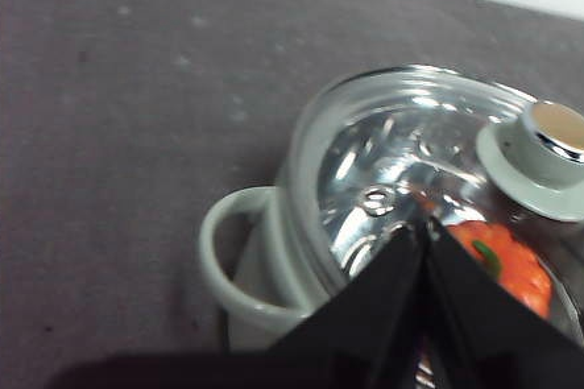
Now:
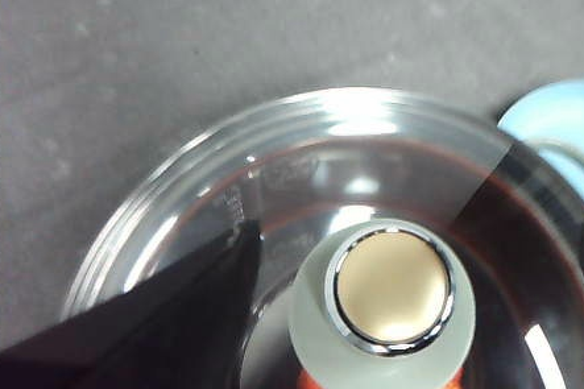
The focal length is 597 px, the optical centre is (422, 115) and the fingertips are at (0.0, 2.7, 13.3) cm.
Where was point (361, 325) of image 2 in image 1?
[548, 134]
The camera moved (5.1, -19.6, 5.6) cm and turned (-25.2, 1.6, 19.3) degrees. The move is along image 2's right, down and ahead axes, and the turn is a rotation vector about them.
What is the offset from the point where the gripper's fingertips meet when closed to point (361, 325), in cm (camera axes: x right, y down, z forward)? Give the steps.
Match in image 1: (548, 134)
Lens distortion: small
Corrected for the turn = (548, 134) rotated by (25.2, -1.6, -19.3) degrees = (495, -184)
Shift in y = -184 − 325 = -509 px
Pixels from centre = -184 − 115 = -299 px
Depth = (focal length × move down − pixels from centre × move ahead) ÷ shift = (597 × (-19.6) − (-299) × 5.6) ÷ (-509) = (-11701.2 − (-1674.4)) ÷ (-509) = -10026.8 ÷ (-509) = 19.7 cm
Right of the camera = (x − centre x) × depth ÷ focal length = (361 − 422) × 19.7 ÷ 597 = -2.0 cm
Down from the camera = (y − centre y) × depth ÷ focal length = (325 − 115) × 19.7 ÷ 597 = 6.9 cm
From the fingertips = (right, down, depth) − fingertips = (-2.0, 6.9, 19.7) − (0.0, 2.7, 13.3) = (-2.0, 4.2, 6.4) cm
Is that point where the fingertips would close? no
